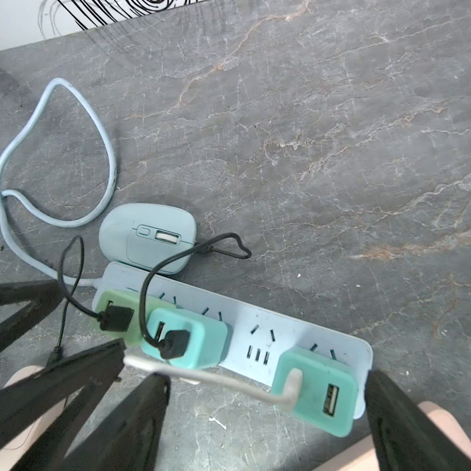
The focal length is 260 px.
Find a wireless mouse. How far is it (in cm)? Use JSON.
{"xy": [145, 231], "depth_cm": 23.2}
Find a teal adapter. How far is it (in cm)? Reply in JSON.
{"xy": [325, 406], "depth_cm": 12.6}
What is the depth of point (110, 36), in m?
0.40
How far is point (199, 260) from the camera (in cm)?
24.9
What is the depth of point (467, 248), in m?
0.19
